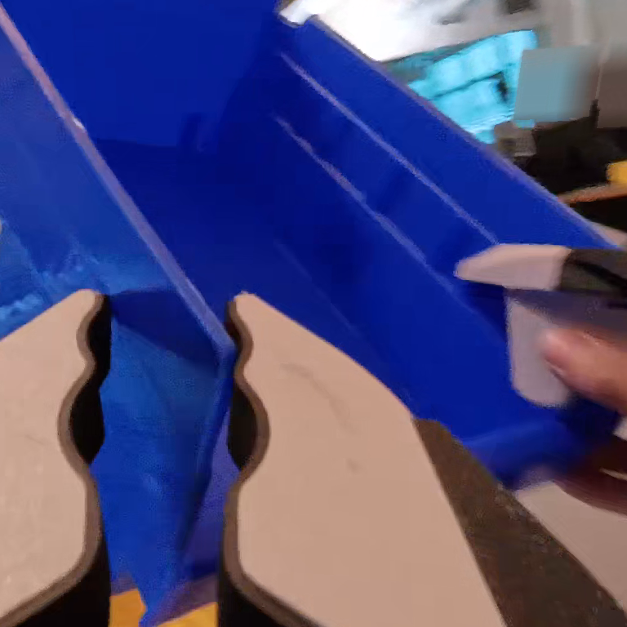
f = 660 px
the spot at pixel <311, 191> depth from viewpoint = 359 mm
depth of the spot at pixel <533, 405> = 285 mm
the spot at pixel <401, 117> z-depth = 330 mm
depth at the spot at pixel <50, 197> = 167 mm
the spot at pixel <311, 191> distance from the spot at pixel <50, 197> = 205 mm
